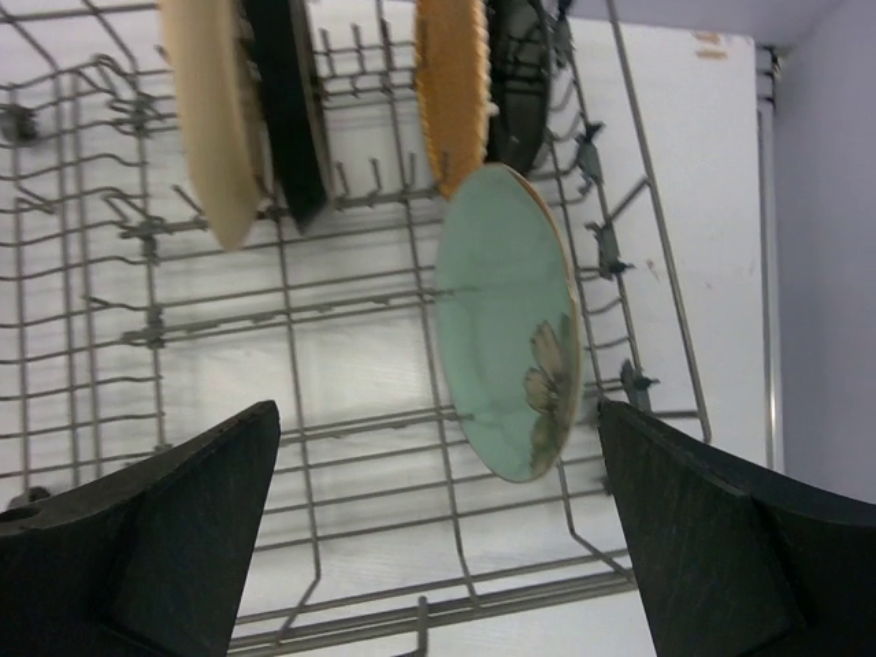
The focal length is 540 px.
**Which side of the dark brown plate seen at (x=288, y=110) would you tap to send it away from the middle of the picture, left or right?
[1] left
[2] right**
[2]

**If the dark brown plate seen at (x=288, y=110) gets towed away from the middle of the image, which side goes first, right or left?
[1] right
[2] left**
[2]

